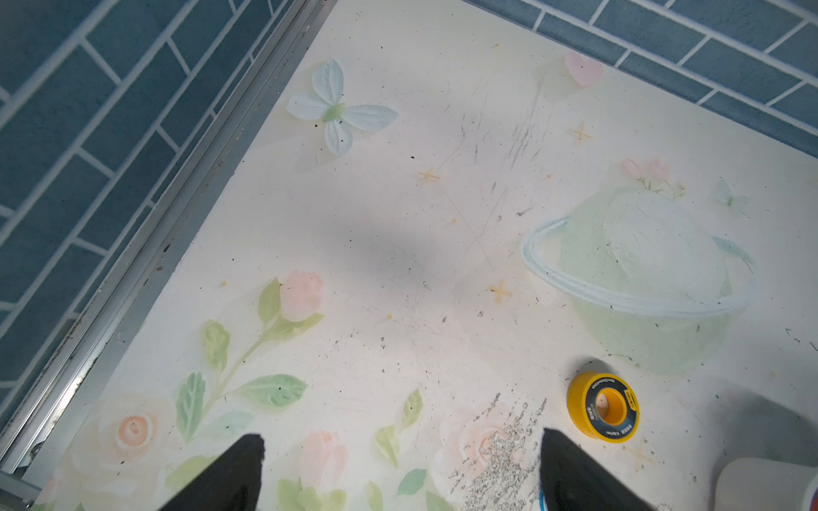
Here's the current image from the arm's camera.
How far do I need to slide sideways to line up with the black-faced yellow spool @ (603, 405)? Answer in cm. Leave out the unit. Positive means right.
+18.7
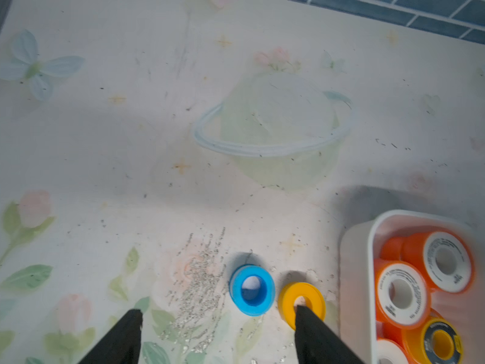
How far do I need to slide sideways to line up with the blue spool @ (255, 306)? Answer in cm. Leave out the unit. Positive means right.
+4.6
